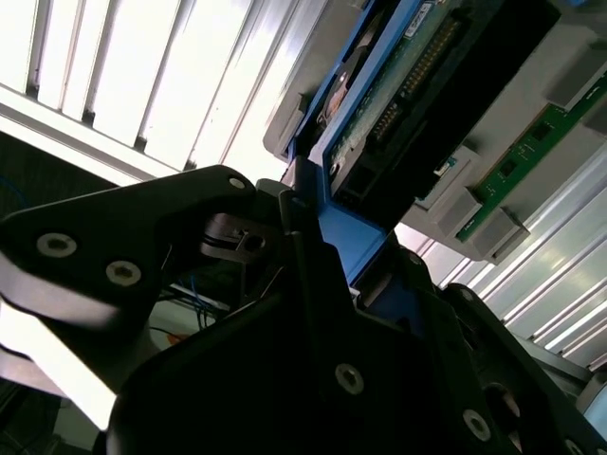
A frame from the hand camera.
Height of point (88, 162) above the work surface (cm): 0.0
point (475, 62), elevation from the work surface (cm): 15.8
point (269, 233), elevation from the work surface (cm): 17.4
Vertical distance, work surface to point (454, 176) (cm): 1.6
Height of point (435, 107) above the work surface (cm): 15.8
